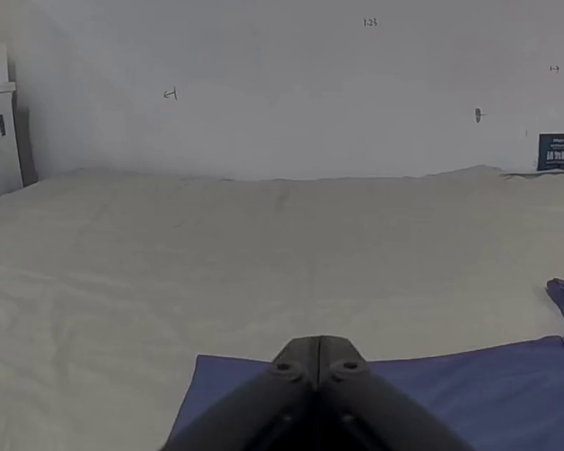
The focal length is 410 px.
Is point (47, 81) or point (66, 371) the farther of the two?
point (47, 81)

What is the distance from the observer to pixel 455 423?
0.328 m

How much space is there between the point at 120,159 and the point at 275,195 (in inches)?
25.78

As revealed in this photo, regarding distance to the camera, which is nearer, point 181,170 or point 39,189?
point 39,189

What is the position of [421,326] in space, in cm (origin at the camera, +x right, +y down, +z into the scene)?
(16.6, 12.8, 47.6)

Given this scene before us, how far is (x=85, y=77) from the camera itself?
126.5 cm

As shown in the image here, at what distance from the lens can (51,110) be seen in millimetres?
1330

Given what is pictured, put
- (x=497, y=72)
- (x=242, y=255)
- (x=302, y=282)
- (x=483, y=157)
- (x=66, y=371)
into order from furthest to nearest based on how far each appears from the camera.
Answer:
1. (x=483, y=157)
2. (x=497, y=72)
3. (x=242, y=255)
4. (x=302, y=282)
5. (x=66, y=371)

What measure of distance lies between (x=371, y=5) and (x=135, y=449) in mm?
1184

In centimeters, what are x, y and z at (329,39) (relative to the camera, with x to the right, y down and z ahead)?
(13.4, -54.5, 111.5)

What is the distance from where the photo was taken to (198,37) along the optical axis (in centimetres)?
116.6

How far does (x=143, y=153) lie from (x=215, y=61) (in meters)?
0.395

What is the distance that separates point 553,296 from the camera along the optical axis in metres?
0.478

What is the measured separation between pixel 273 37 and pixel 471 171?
0.726 metres

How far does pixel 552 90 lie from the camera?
1.057 m

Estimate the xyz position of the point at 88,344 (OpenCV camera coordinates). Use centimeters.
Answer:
(-23.6, 15.2, 46.2)

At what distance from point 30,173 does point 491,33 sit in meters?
1.730

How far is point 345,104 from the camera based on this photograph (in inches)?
46.29

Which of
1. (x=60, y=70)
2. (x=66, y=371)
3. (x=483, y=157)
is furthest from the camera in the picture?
(x=60, y=70)

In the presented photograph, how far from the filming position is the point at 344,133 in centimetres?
120.5

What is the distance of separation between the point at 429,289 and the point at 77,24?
137.1 cm

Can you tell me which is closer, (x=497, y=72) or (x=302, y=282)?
(x=302, y=282)

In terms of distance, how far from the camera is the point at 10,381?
386mm
